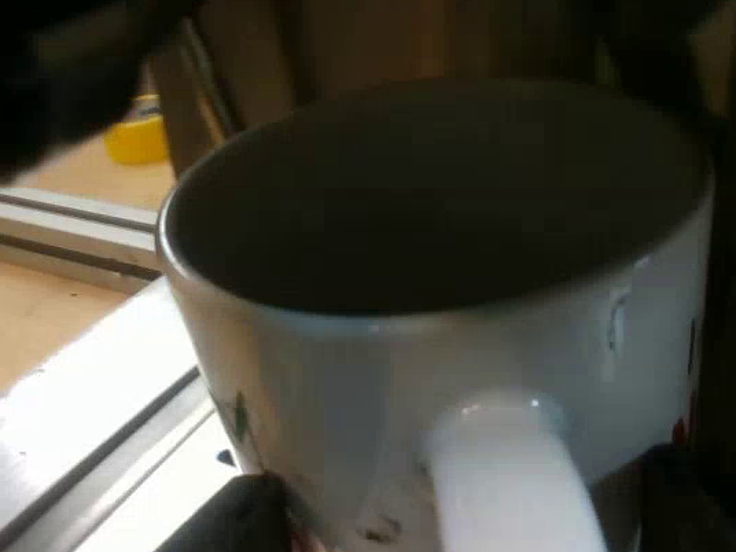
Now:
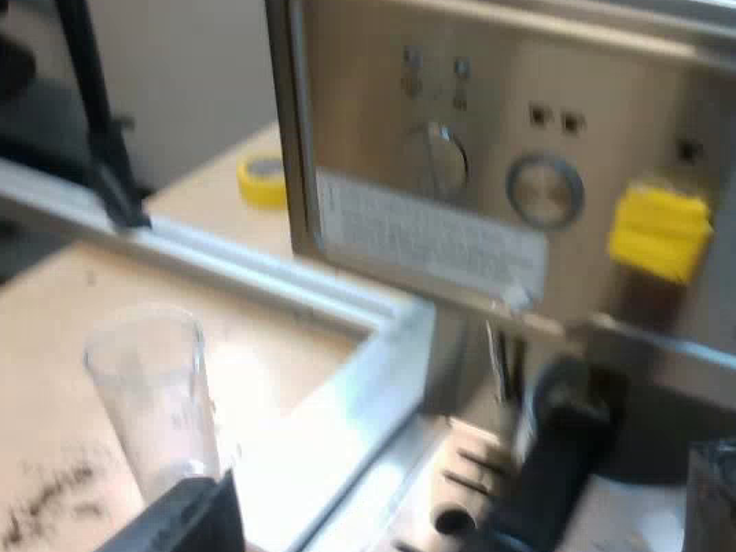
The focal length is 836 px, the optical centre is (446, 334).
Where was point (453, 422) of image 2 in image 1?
hidden
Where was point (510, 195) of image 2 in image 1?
out of view
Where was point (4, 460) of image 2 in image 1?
out of view
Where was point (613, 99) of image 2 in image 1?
out of view
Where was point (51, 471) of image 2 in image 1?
out of view
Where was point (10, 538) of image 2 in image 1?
out of view
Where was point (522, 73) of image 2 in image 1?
out of view
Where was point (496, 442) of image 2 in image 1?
hidden
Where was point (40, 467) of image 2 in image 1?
out of view
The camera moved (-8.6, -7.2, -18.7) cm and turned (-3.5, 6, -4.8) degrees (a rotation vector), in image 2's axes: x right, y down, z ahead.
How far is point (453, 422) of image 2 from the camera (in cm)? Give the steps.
Same point in image 1: hidden, so can't triangulate
Depth by eye ≈ 44.2 cm
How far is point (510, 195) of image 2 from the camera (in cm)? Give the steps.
Same point in image 1: out of view, so can't triangulate
Depth by eye ≈ 20.4 cm
